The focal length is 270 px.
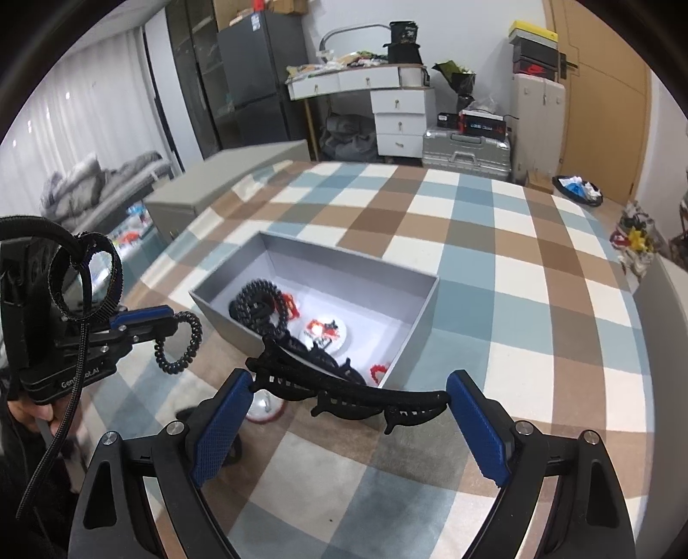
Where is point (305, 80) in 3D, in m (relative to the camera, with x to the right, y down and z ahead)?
(-0.309, -1.483, 1.327)

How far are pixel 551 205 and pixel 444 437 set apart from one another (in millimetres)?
431

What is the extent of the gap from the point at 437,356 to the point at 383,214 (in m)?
0.230

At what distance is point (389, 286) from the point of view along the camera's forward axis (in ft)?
0.687

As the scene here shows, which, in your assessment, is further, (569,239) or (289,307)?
(569,239)

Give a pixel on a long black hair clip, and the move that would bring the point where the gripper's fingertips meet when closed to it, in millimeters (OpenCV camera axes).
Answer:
(344, 387), offset (-4, 1, -22)

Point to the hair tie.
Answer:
(185, 344)

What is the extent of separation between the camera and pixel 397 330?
0.731 feet

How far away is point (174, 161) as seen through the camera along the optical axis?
2.311m

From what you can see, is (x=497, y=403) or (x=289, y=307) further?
(x=289, y=307)

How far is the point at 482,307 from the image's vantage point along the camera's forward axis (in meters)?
0.228

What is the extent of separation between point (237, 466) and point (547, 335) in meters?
0.283

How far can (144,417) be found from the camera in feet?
0.599

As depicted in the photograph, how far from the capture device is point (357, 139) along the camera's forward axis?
5.627 ft

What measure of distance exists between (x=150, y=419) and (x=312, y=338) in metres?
0.186

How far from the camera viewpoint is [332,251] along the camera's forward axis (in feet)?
0.699

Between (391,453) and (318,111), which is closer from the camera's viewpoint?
(391,453)

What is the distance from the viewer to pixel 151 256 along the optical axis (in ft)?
2.349

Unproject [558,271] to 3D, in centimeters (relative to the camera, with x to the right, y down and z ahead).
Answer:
(24.7, -3.3, 24.4)

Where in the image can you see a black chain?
[258,301]
